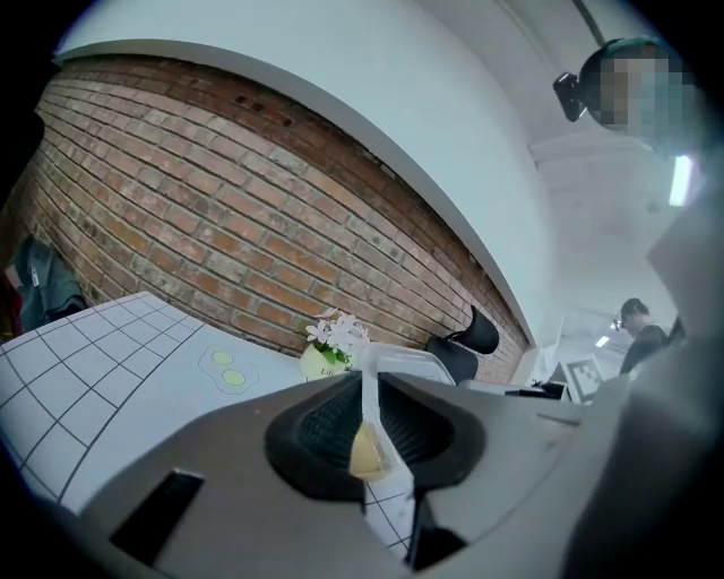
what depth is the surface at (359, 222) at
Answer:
Around 53 cm
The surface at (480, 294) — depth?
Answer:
Around 90 cm
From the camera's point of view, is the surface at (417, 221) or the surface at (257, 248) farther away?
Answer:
The surface at (417, 221)
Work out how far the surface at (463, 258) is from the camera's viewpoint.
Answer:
Around 78 cm
